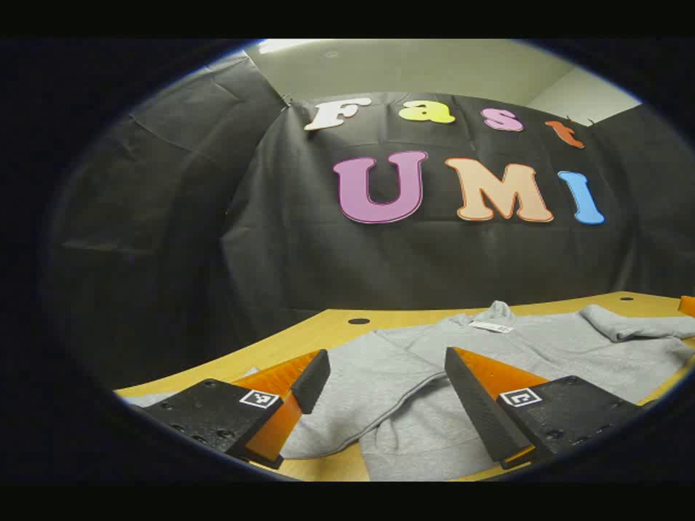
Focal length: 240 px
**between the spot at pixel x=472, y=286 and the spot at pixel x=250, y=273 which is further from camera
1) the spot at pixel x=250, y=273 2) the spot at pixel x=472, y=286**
1)

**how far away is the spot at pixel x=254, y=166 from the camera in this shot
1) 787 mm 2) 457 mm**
1)

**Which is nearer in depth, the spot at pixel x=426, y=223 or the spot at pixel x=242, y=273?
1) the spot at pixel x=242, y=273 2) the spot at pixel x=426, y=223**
2)

